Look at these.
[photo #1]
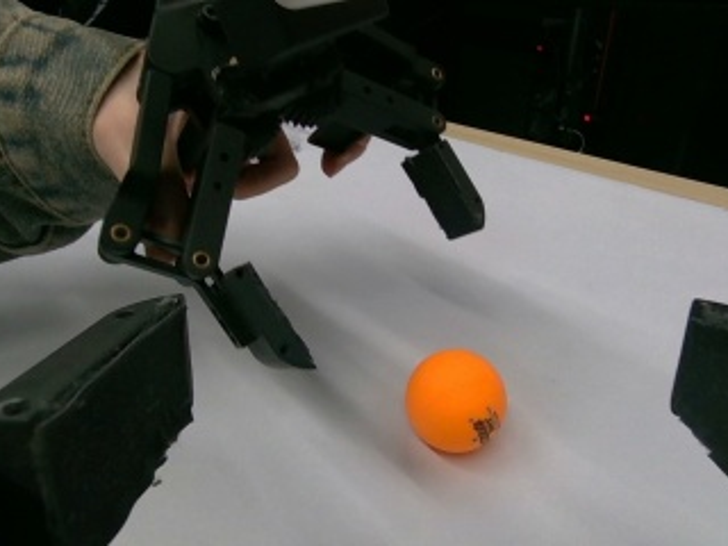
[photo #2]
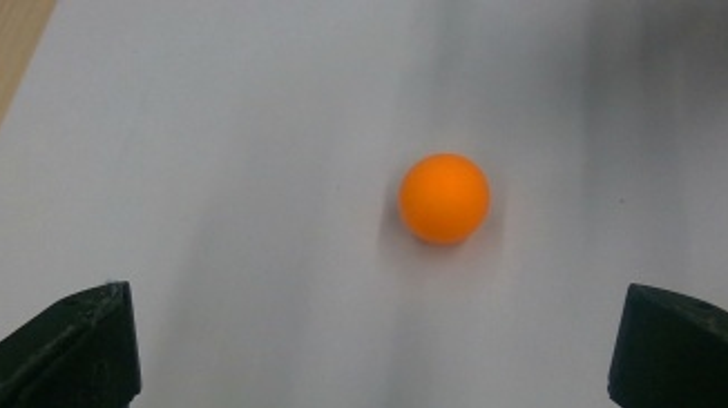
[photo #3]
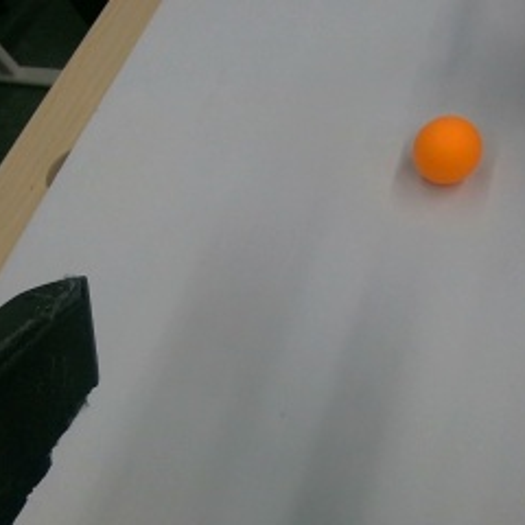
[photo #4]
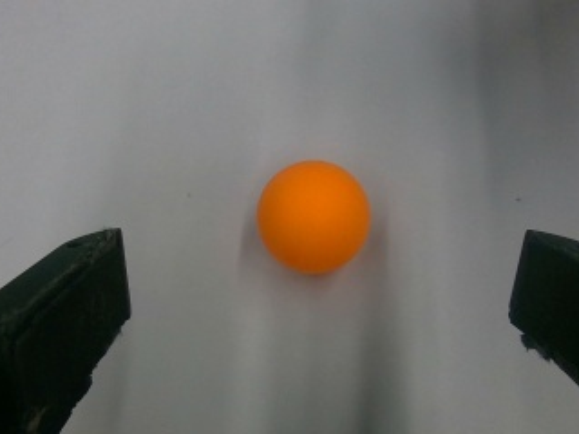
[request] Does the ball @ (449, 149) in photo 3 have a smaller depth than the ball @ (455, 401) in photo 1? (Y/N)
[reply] N.
